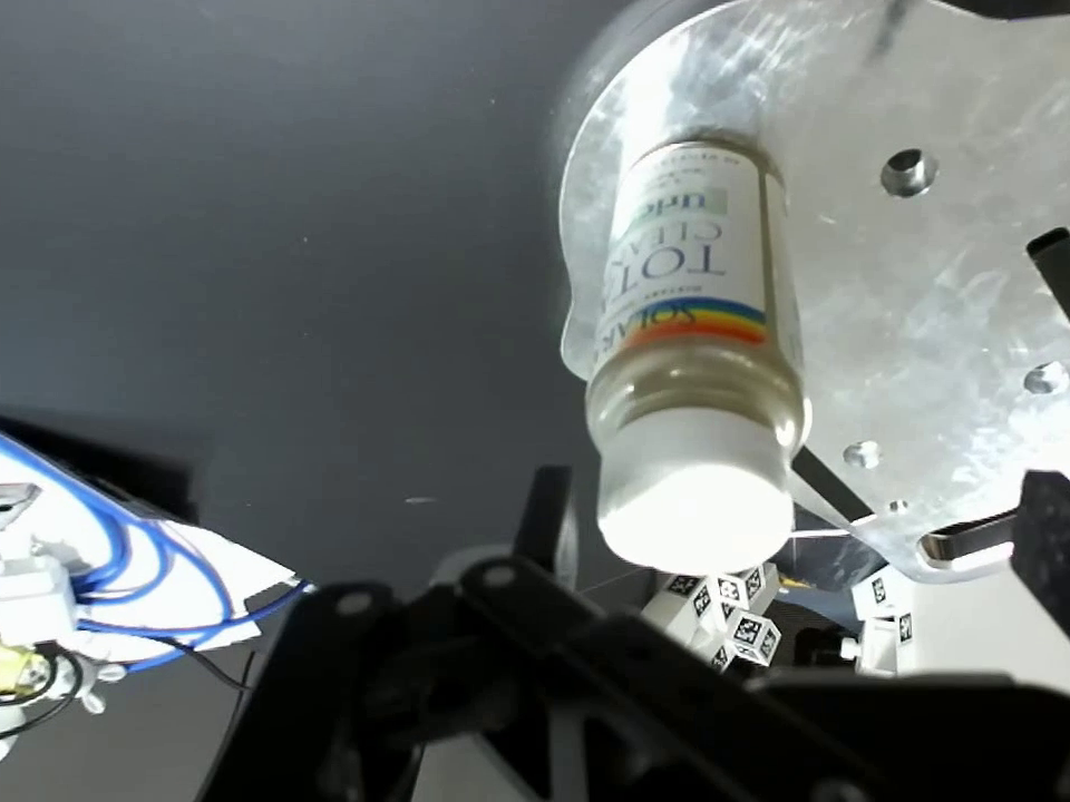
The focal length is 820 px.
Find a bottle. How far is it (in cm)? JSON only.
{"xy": [700, 413], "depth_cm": 16.1}
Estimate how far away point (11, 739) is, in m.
0.644
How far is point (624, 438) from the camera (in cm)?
16.4
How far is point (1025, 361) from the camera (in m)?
0.273
